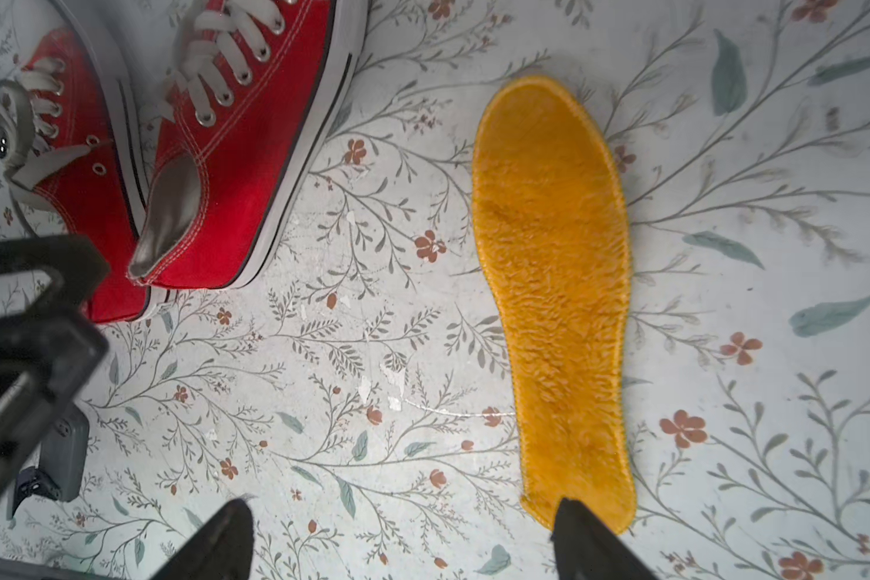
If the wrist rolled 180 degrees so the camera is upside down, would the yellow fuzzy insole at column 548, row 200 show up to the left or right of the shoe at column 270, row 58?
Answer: left
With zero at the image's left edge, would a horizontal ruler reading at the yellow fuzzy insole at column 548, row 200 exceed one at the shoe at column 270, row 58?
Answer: yes
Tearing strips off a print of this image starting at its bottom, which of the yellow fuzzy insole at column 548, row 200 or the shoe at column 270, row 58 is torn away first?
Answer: the yellow fuzzy insole
